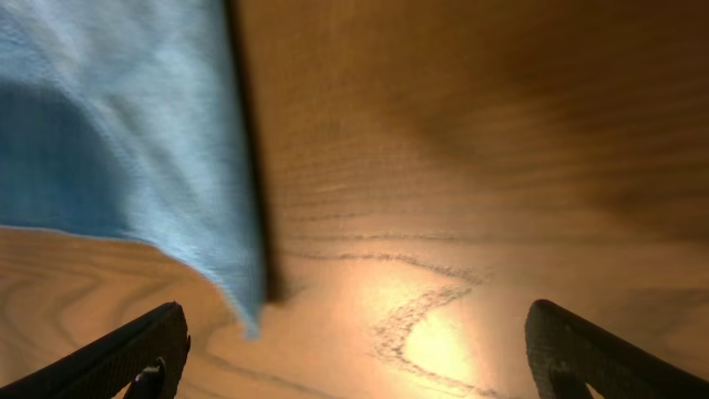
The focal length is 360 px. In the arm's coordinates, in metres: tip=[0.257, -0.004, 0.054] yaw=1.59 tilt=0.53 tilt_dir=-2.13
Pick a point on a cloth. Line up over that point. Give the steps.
Cloth: pixel (126, 165)
Going straight down, the gripper lands at: (421, 257)
Offset right in the picture ≈ -0.197 m
Offset up in the picture ≈ 0.035 m
Picture right, in the arm's axes = (cos(yaw), sin(yaw)) = (cos(1.59), sin(1.59)) = (-0.019, 1.000)
Picture up, in the arm's axes = (-sin(yaw), cos(yaw)) = (-1.000, -0.019)
Move = offset right × picture right + offset up × picture up = -0.197 × (-0.019, 1.000) + 0.035 × (-1.000, -0.019) = (-0.031, -0.198) m
New position = tip + move = (0.257, -0.004) + (-0.031, -0.198) = (0.226, -0.202) m
Distance to move = √((-0.031)² + (-0.198)²) = 0.200 m
Lined up before moving (within 0.02 m)? 0.200 ≥ 0.02, so no
